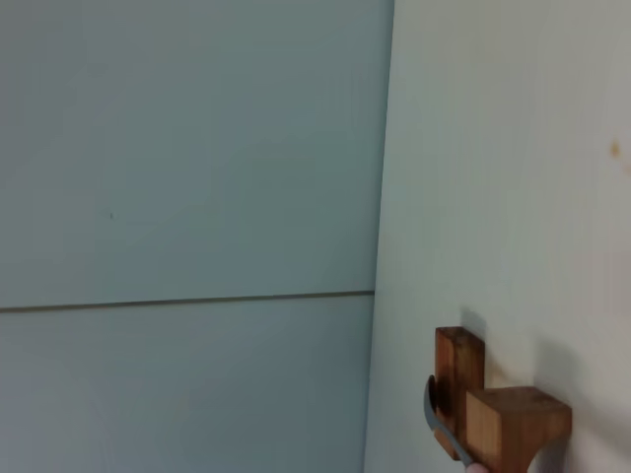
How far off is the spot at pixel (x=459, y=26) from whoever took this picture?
36.0 centimetres
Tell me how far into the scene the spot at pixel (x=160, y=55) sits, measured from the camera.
49.2 centimetres
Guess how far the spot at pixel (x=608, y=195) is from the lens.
23.0 centimetres
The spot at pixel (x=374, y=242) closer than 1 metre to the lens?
Yes
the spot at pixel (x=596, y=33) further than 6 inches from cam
Yes
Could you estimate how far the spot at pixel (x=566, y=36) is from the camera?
25.4 centimetres
